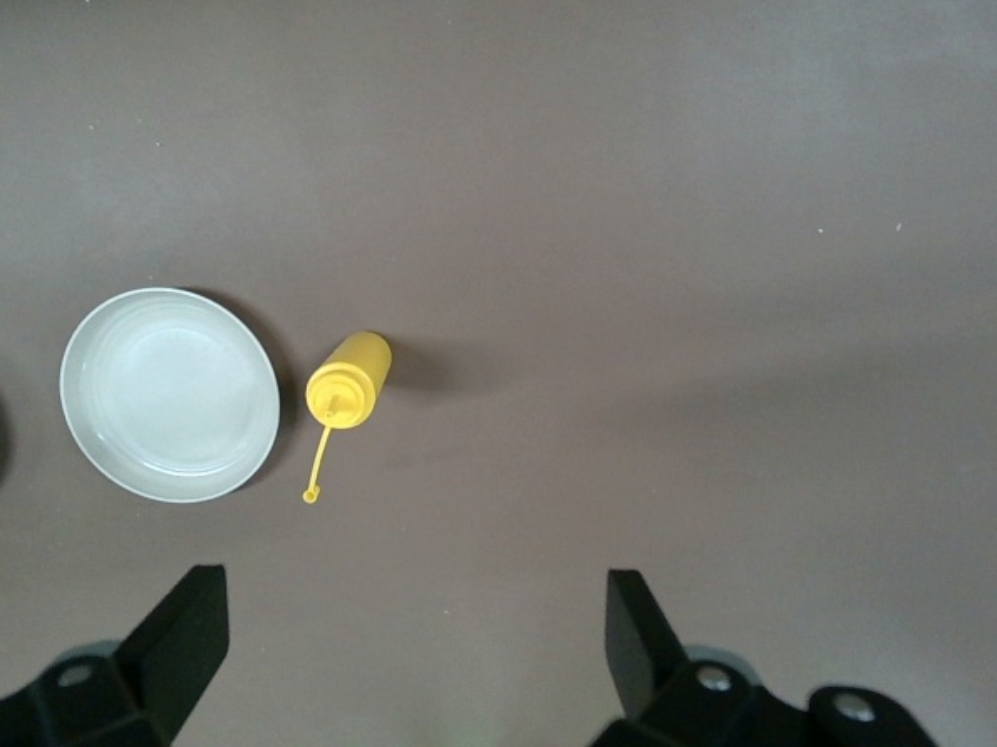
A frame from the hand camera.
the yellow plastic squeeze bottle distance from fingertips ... 0.281 meters
